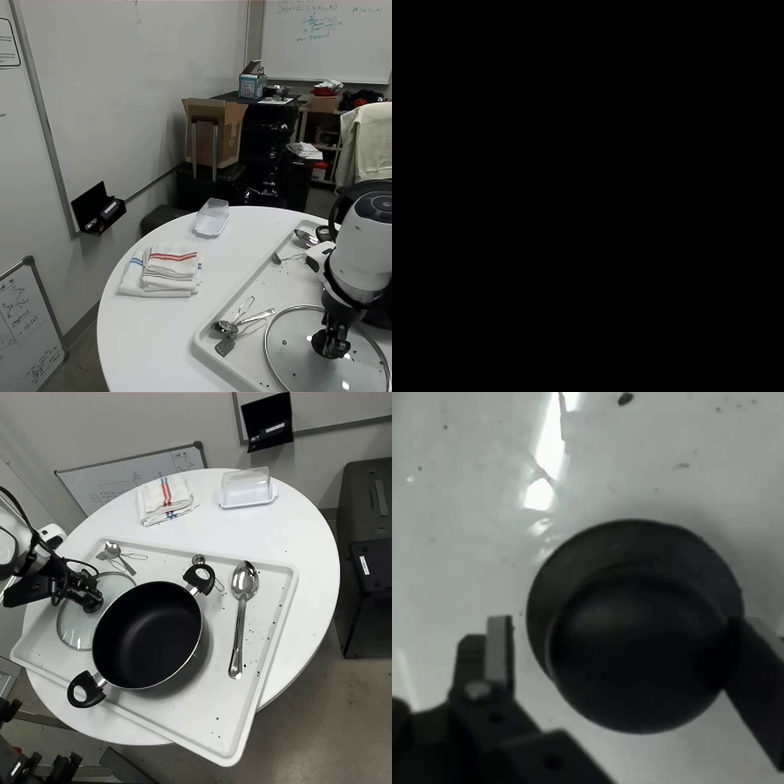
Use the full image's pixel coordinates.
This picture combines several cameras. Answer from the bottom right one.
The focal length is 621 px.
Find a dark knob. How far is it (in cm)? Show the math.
Pixel: (635, 692)
Opposite edges: (605, 727), (658, 522)
Size in pixels = √((658 − 605)² + (727 − 522)²) = 212 px
True size ≈ 5.8 cm
Distance from the camera = focal length × true size / size in pixels = 621 × 5.8 / 212 = 17.0 cm
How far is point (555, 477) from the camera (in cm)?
20.1
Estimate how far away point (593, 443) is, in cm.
19.6
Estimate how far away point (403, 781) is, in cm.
11.1
